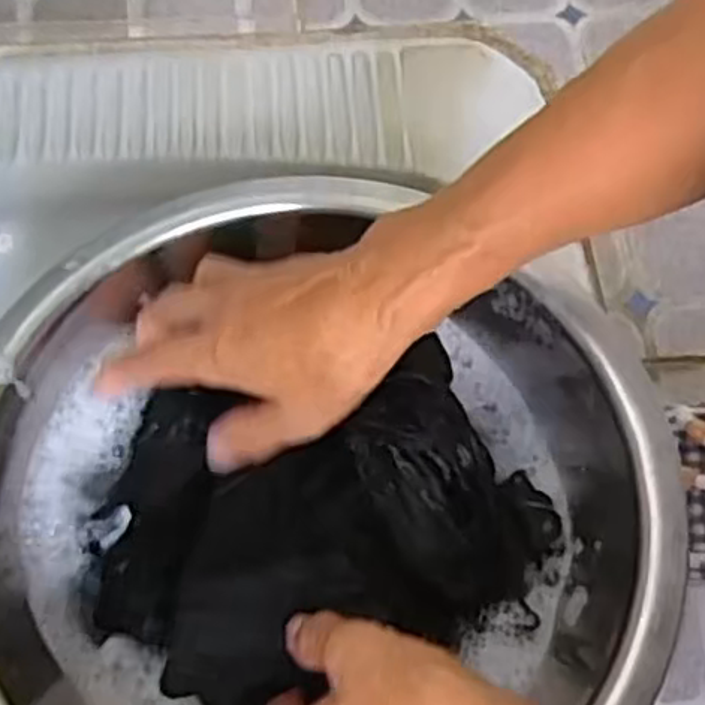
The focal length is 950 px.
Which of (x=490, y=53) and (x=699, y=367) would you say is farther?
(x=490, y=53)

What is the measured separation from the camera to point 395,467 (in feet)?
1.433

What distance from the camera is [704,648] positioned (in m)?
0.484

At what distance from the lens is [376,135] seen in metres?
0.621

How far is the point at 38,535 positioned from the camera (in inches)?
18.33

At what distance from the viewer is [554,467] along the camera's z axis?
49.4 centimetres

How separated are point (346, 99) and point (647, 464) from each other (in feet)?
1.072

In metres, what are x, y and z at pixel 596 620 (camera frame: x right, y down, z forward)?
(0.121, 0.133, 0.478)

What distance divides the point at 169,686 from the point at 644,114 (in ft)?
1.019

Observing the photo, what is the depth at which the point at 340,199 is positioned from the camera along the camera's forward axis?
1.639 feet

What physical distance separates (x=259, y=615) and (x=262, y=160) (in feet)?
1.030

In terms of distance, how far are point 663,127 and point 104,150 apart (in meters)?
0.396

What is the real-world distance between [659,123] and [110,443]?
304 mm

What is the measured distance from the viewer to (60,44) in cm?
65.3

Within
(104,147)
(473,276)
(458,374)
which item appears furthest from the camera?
(104,147)

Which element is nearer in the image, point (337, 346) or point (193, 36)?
point (337, 346)

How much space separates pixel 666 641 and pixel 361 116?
1.246ft

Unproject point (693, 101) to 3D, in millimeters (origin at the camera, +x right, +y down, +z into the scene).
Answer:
(122, -90, 340)

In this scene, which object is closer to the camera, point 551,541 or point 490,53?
point 551,541

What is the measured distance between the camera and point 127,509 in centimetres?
47.4

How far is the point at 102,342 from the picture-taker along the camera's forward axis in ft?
1.638

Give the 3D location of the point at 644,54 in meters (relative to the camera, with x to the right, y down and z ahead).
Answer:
(0.107, -0.109, 0.348)

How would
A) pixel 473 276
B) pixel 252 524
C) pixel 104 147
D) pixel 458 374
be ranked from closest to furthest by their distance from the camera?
pixel 473 276
pixel 252 524
pixel 458 374
pixel 104 147
